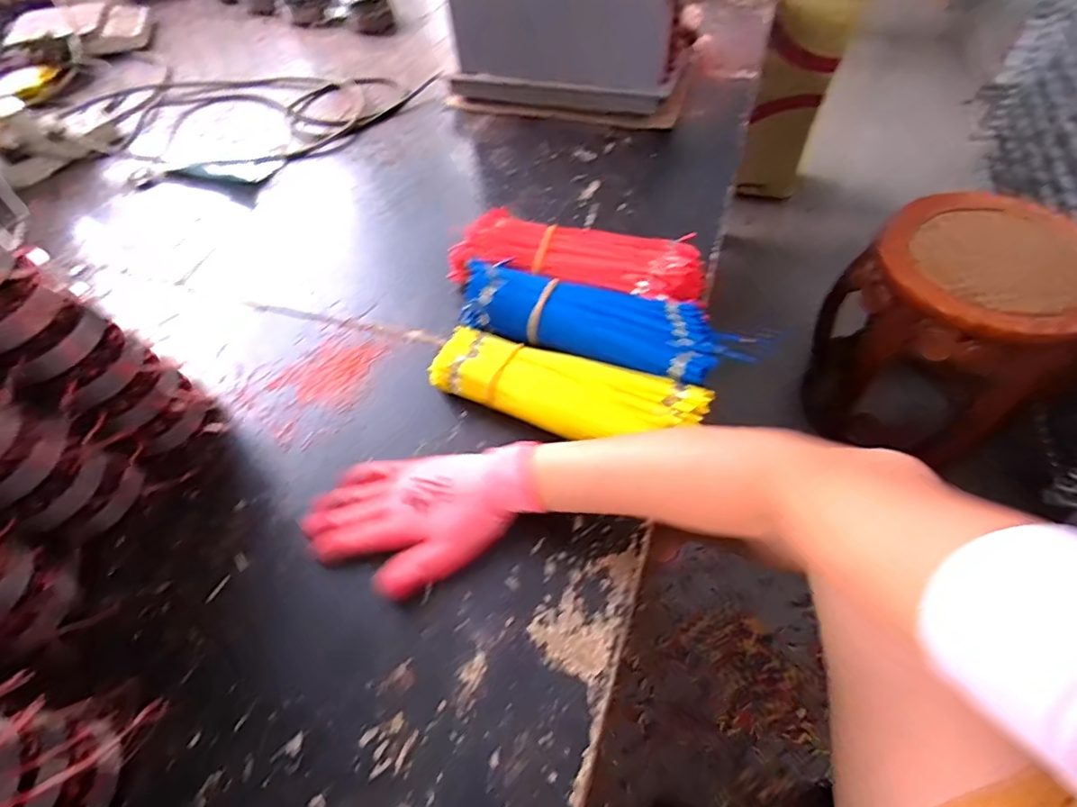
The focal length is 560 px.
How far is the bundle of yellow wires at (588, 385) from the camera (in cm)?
50.0
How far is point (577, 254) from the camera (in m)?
0.56
